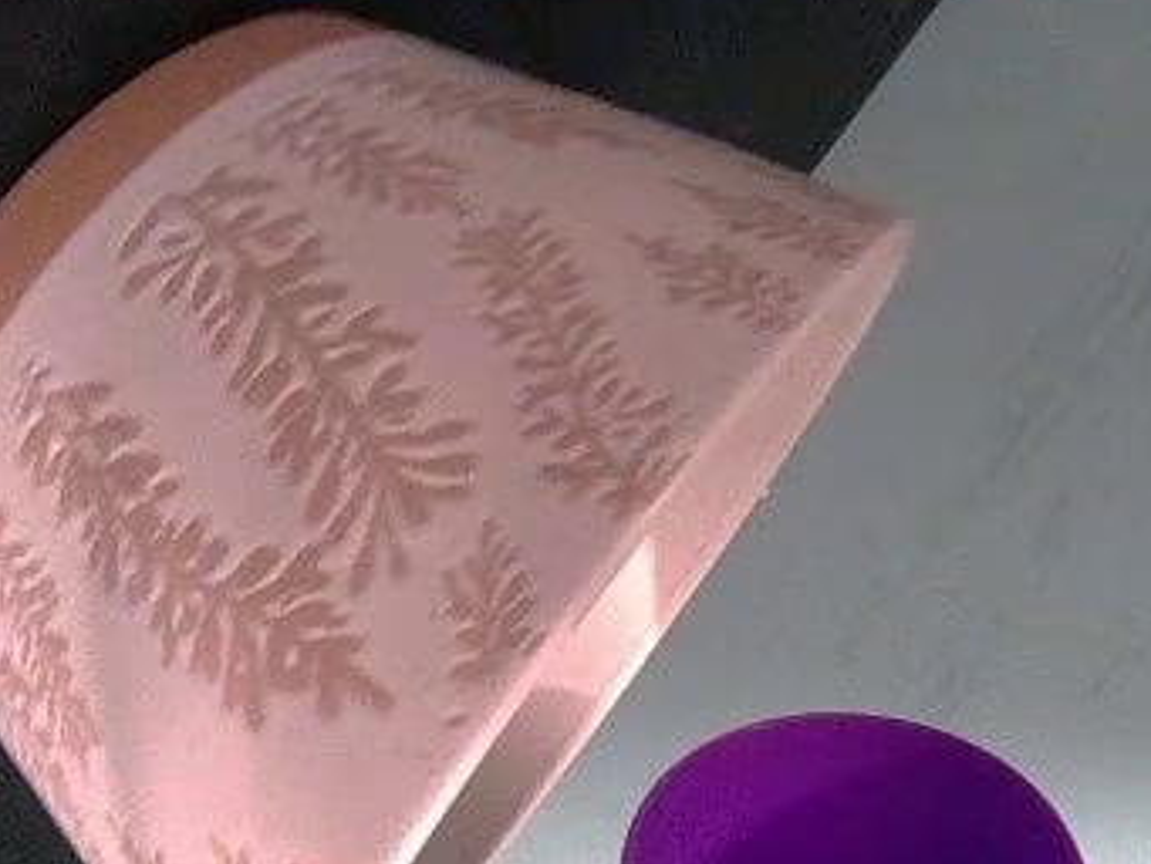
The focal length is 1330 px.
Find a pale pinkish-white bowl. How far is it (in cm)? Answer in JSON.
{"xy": [335, 413], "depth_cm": 11.9}
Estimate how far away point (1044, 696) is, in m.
0.799
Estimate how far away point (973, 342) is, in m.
0.819
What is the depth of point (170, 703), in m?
0.120
